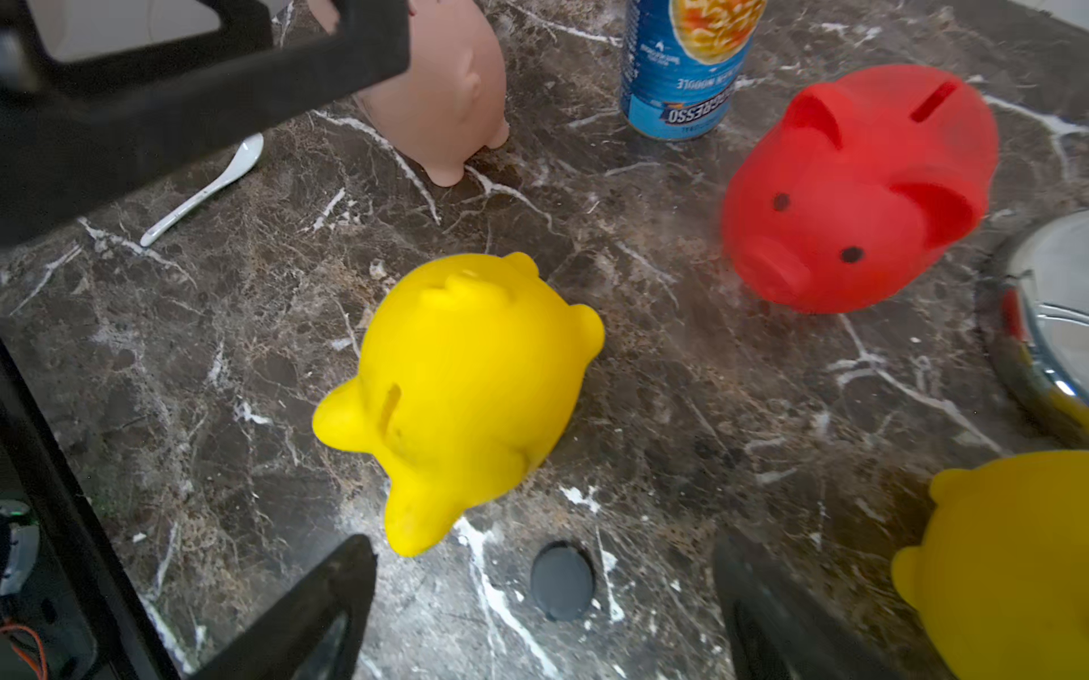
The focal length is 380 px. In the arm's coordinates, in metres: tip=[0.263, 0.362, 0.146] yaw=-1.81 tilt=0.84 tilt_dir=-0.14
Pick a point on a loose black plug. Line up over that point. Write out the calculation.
Loose black plug: at (562, 581)
Going straight down, the gripper lands at: (569, 522)
Offset right in the image ≈ -0.004 m
Offset up in the image ≈ -0.027 m
Image right, in the arm's axes = (cos(yaw), sin(yaw)) = (cos(-1.81), sin(-1.81)) = (-0.237, -0.972)
Image up, in the arm's axes = (-sin(yaw), cos(yaw)) = (0.972, -0.237)
Move = offset right × image right + offset up × image up = -0.004 × (-0.237, -0.972) + (-0.027) × (0.972, -0.237) = (-0.025, 0.010) m
Goal = tip + move = (0.263, 0.362) + (-0.025, 0.010) = (0.238, 0.372) m
Length of the move = √((-0.025)² + 0.010²) = 0.027 m
Lined up to begin with (within 0.02 m)? 0.027 ≥ 0.02, so no
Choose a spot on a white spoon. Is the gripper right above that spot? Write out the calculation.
White spoon: at (206, 187)
Going straight down, the gripper lands at: (569, 522)
Offset right in the image ≈ -0.298 m
Offset up in the image ≈ 0.232 m
Image right, in the arm's axes = (cos(yaw), sin(yaw)) = (cos(-1.81), sin(-1.81)) = (-0.237, -0.972)
Image up, in the arm's axes = (-sin(yaw), cos(yaw)) = (0.972, -0.237)
Move = offset right × image right + offset up × image up = -0.298 × (-0.237, -0.972) + 0.232 × (0.972, -0.237) = (0.296, 0.235) m
Goal = tip + move = (0.263, 0.362) + (0.296, 0.235) = (0.559, 0.597) m
Length of the move = √(0.296² + 0.235²) = 0.378 m
Lined up (within 0.02 m)? 0.378 ≥ 0.02, so no
